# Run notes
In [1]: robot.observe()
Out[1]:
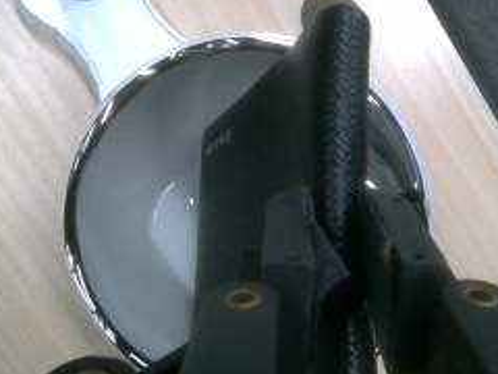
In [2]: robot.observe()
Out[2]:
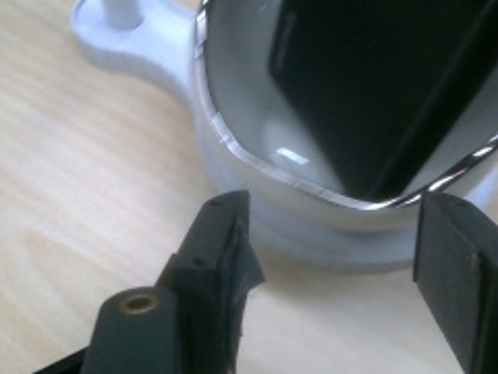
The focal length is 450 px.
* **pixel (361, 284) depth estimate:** 21 centimeters
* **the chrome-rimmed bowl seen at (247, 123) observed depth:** 22 centimeters
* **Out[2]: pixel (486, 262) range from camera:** 7 centimeters
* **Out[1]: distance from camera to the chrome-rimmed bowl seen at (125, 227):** 20 centimeters
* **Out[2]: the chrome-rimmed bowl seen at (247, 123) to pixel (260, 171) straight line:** 7 centimeters
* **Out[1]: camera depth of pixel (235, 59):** 15 centimeters
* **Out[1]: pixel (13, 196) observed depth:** 21 centimeters
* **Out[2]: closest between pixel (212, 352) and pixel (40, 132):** Pixel (212, 352)
